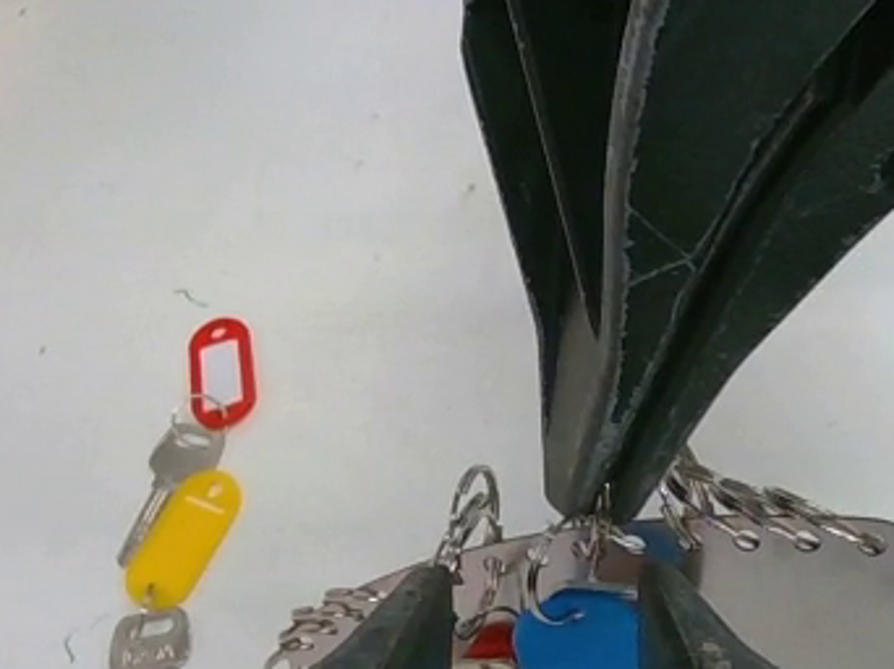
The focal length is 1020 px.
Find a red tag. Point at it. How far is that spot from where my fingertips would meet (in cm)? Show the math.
Where the fingertips would meet: at (541, 584), depth ≈ 14.9 cm
Red tag: at (218, 351), depth ≈ 36.0 cm
Ahead = object depth - fingertip depth = 36.0 - 14.9 = 21.1 cm
Right of the fingertips ≈ -11.8 cm
Down from the fingertips ≈ -5.5 cm
Straight-line distance = √(ahead² + right² + down²) = √(21.1² + (-11.8)² + (-5.5)²) = 24.8 cm
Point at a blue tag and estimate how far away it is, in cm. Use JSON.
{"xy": [579, 665], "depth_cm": 16.8}
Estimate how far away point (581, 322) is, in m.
0.15
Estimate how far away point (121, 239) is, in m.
0.40
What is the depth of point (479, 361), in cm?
34.0
